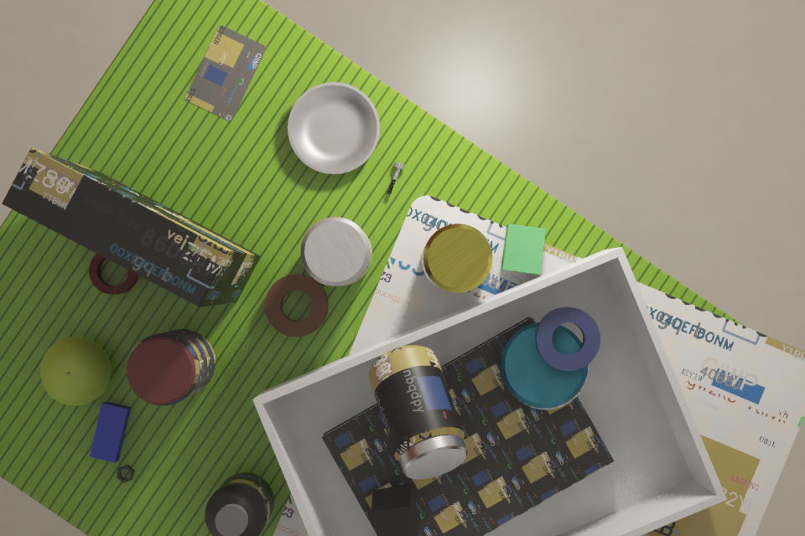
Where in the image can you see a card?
(225, 73)

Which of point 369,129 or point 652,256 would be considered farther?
point 652,256

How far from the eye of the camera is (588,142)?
7.174ft

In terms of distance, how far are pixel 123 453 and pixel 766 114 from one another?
112.5 cm

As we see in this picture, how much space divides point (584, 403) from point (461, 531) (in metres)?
0.182

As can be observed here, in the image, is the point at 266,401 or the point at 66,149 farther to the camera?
the point at 66,149

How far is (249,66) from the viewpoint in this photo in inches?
60.70

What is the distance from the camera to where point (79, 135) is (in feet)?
5.059

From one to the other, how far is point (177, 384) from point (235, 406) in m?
0.157

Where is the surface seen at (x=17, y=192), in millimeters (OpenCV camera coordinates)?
(-323, -64, 1254)

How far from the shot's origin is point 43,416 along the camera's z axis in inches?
60.62

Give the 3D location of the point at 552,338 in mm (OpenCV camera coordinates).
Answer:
(147, 69, 1463)

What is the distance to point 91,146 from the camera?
1.542 metres

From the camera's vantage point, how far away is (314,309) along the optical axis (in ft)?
4.992

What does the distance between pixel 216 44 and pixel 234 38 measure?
1.9cm

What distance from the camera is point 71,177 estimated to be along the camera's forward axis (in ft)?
4.114

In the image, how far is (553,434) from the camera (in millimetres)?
1501

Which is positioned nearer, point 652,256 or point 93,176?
point 93,176

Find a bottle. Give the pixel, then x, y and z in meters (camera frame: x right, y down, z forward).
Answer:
(240,506), at (-0.154, 0.227, 1.422)
